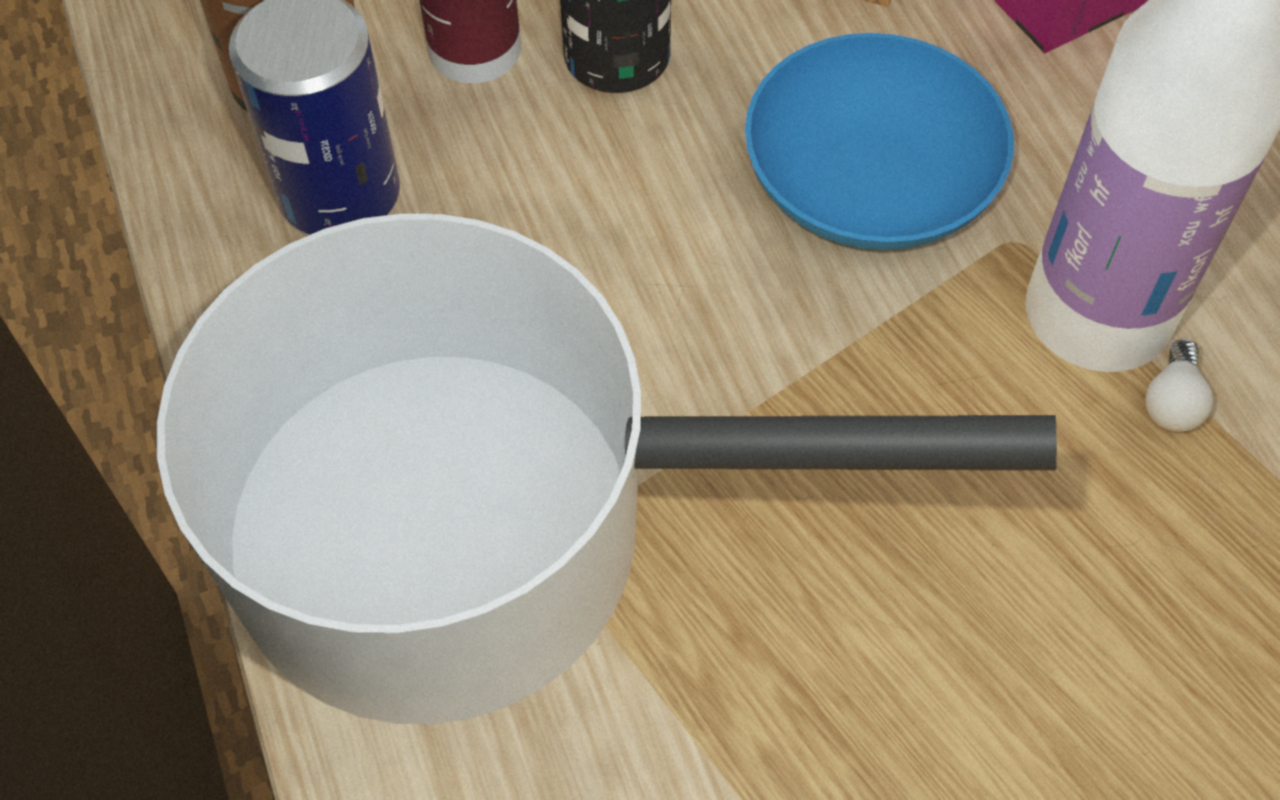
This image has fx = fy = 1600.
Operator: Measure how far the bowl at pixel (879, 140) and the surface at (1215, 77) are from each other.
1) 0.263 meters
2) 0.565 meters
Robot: 1) 0.263 meters
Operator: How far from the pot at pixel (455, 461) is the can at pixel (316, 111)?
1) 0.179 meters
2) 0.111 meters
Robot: 1) 0.179 meters
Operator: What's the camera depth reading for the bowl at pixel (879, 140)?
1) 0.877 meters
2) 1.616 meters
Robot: 1) 0.877 meters
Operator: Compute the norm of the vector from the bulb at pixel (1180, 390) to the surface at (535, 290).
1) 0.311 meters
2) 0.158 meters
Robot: 1) 0.311 meters
